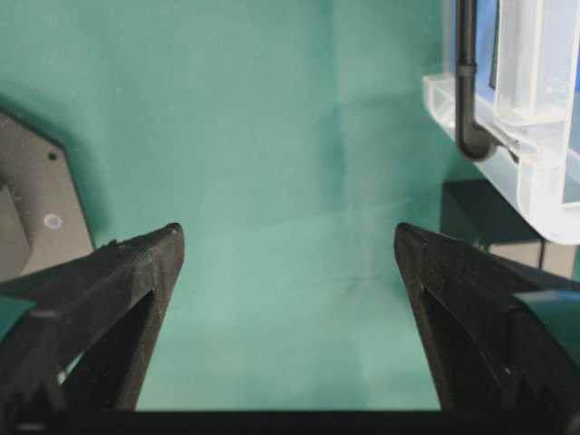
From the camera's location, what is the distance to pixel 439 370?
132 millimetres

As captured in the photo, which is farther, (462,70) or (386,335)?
(386,335)

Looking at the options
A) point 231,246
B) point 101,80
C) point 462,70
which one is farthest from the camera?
point 231,246

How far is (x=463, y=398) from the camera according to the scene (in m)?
0.123

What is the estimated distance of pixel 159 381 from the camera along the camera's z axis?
0.481 meters

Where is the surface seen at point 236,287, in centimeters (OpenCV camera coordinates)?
(-3.3, 5.7, 44.1)

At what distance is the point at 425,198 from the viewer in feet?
1.377

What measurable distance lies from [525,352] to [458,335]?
43 mm

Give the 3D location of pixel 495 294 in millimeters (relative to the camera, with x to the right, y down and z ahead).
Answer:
(39, 15, 104)

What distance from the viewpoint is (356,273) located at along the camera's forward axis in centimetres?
44.4

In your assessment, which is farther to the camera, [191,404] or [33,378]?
[191,404]

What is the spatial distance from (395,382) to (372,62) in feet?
0.921

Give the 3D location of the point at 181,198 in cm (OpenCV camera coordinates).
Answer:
(-6.9, -1.0, 40.2)

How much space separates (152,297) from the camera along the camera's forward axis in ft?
0.470

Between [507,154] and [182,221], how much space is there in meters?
0.224

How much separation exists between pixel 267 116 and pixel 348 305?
17.0 centimetres

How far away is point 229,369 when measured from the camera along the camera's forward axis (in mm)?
480

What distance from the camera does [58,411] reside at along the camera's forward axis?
0.094m

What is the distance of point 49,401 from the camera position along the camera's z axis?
0.092 meters

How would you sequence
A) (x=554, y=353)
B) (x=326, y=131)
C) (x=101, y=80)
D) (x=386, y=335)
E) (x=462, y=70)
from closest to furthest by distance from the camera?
(x=554, y=353)
(x=462, y=70)
(x=101, y=80)
(x=326, y=131)
(x=386, y=335)

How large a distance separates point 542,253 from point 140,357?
281 millimetres

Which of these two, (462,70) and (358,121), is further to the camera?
(358,121)

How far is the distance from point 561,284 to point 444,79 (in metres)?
0.272
